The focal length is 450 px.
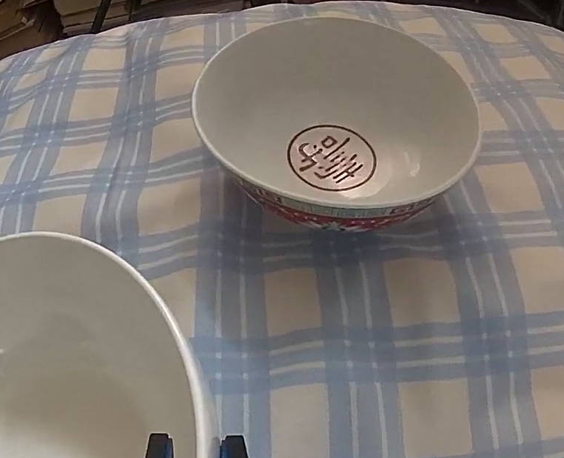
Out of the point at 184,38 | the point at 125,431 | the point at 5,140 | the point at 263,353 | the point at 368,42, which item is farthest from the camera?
the point at 184,38

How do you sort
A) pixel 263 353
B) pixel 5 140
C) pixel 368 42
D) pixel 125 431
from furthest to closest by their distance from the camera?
pixel 5 140
pixel 368 42
pixel 263 353
pixel 125 431

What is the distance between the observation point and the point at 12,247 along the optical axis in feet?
0.422

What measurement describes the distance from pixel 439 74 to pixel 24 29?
933mm

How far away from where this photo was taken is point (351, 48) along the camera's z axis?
0.206 metres

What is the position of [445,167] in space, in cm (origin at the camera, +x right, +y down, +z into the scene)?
(6.7, -2.7, 17.7)

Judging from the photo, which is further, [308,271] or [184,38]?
[184,38]

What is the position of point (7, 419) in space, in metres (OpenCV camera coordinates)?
(-0.105, 0.070, 0.140)

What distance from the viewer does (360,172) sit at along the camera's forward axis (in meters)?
0.207

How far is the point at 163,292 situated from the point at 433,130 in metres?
0.136

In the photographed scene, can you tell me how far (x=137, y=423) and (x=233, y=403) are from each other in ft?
0.116

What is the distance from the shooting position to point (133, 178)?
0.722ft

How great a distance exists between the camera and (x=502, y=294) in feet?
0.558

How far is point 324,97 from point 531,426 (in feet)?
0.558

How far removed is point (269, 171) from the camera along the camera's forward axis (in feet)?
0.679

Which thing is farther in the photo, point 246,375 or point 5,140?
point 5,140

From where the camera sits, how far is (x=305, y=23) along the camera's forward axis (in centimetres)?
20.2

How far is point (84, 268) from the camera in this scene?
0.128m

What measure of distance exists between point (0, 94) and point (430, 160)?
29.4 cm

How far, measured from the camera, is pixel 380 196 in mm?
200

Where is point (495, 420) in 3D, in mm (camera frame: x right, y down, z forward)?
(84, 65, 147)

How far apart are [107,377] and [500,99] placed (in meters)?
0.248
